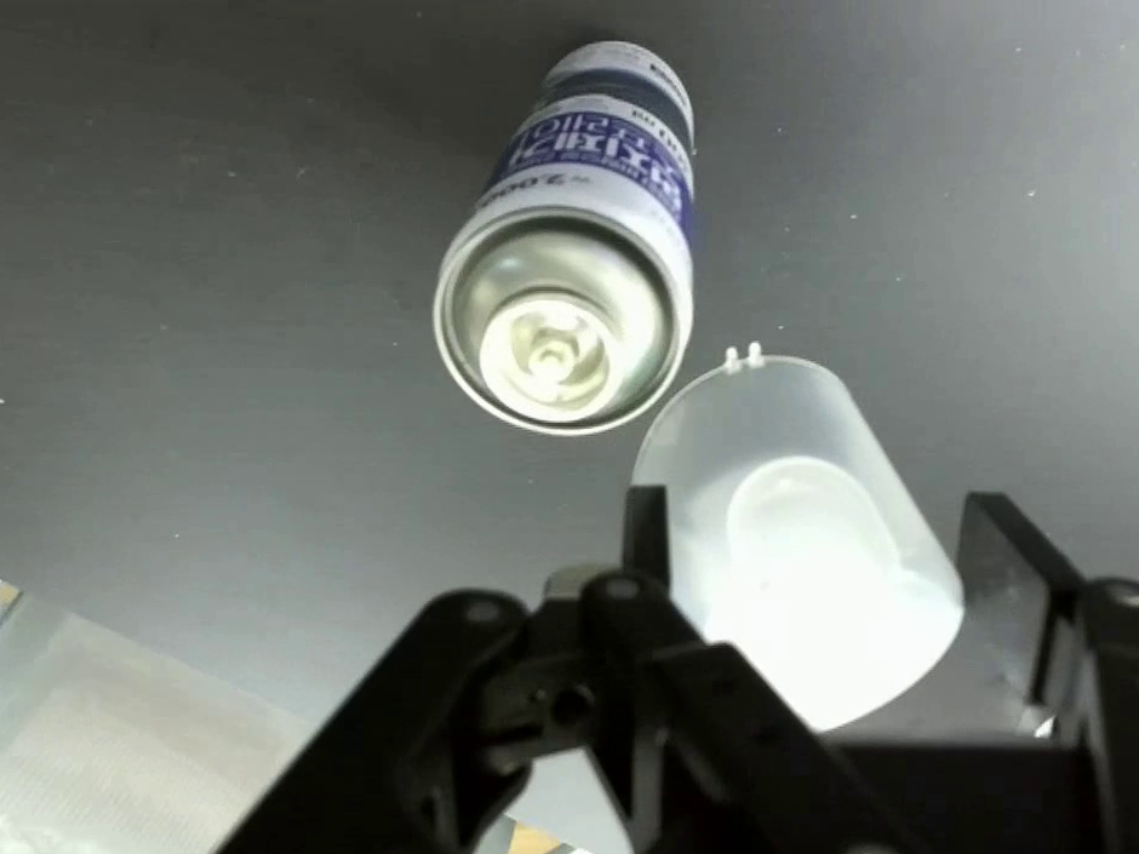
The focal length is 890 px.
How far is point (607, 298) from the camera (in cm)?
19.6
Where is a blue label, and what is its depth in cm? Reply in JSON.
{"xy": [602, 141], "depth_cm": 23.0}
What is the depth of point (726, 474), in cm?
17.2
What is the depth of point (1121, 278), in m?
0.379
